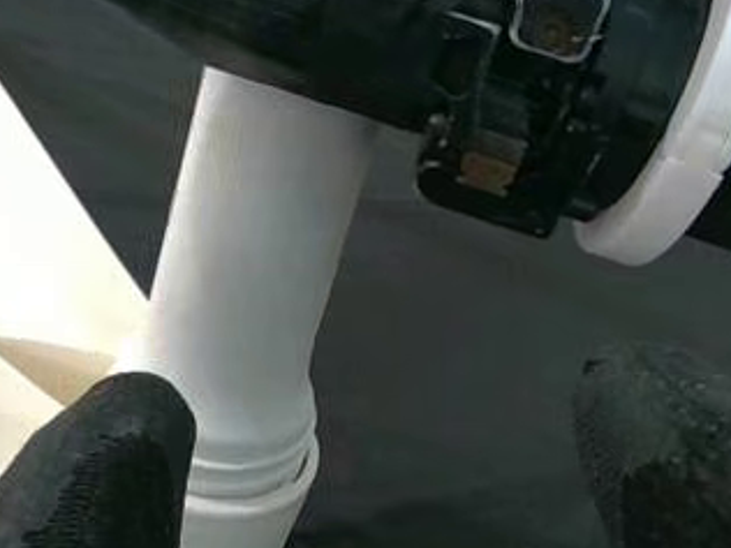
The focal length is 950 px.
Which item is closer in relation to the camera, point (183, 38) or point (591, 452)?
point (591, 452)

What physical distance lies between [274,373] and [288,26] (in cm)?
7.9

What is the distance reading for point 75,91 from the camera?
0.489 meters

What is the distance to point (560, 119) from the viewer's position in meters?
0.148

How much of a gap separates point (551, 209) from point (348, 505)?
0.134 m

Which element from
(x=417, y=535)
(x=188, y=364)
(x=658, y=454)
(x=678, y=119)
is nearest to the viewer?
(x=658, y=454)

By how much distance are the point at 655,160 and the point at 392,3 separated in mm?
46

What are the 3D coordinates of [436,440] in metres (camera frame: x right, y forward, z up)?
(0.023, 0.305, -0.054)

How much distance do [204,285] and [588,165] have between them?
0.078 m

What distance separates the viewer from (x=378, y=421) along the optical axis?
0.304 m

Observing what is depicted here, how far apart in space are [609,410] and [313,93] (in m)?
0.083

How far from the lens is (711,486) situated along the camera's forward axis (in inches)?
2.88

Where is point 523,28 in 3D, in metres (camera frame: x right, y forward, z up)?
(0.024, 0.143, 0.037)

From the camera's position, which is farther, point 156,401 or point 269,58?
point 269,58

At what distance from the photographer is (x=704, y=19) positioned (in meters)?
0.140

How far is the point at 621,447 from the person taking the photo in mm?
87

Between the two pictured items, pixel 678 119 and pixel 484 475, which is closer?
pixel 678 119

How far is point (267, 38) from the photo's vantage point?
14.7 cm

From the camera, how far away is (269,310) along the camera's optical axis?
0.619 ft

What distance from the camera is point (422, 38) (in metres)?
0.146

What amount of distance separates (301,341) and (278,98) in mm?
57

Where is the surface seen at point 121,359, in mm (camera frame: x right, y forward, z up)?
(-54, 207, -19)

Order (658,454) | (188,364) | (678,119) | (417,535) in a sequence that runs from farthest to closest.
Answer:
(417,535) > (188,364) > (678,119) > (658,454)
